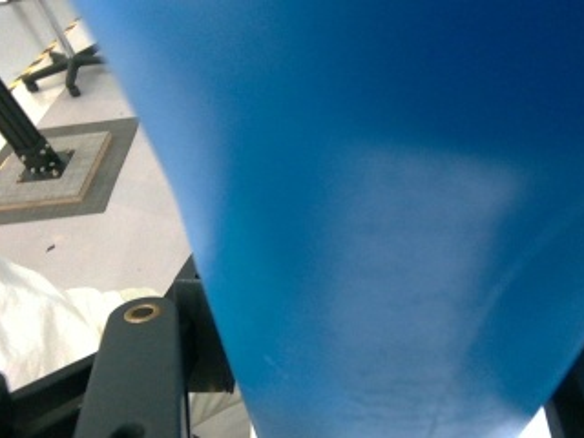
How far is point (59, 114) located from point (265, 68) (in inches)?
76.18

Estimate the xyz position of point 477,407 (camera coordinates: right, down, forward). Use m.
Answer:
(0.032, 0.033, 0.067)

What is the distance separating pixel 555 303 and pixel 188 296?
6.5 centimetres

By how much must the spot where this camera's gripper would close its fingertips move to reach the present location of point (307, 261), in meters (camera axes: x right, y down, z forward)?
(-0.012, -0.001, -0.064)

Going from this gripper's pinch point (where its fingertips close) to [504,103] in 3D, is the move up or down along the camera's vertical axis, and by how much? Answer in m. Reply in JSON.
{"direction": "up", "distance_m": 0.017}

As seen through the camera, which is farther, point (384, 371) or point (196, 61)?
point (384, 371)

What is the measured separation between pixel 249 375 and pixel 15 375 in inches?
12.15

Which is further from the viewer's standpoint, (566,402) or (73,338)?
(73,338)

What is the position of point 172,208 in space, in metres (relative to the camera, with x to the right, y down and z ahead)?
(-0.359, -0.031, 1.215)

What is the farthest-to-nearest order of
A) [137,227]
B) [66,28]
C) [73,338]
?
[66,28]
[137,227]
[73,338]

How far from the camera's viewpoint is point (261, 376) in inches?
2.78

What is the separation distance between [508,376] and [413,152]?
0.046 meters

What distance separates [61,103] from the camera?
173.7cm

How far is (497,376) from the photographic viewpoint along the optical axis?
0.061 meters

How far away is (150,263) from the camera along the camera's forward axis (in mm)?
1077

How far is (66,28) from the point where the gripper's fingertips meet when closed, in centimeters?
244.9

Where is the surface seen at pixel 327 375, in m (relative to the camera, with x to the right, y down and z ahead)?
(0.006, 0.025, 0.063)

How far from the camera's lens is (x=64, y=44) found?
5.914 feet

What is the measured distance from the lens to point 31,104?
1749mm

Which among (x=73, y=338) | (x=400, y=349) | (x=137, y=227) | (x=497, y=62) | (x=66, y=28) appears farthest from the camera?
(x=66, y=28)

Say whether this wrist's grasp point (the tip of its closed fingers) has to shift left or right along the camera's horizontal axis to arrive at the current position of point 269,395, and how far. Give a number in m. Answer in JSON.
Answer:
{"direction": "left", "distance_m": 0.018}

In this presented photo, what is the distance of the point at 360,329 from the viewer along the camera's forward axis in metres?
0.054

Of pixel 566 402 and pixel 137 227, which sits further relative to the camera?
pixel 137 227

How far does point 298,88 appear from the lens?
0.037m

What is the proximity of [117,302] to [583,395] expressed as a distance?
422mm

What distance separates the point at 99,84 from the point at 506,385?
207.6cm

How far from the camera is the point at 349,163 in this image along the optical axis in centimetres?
3.9
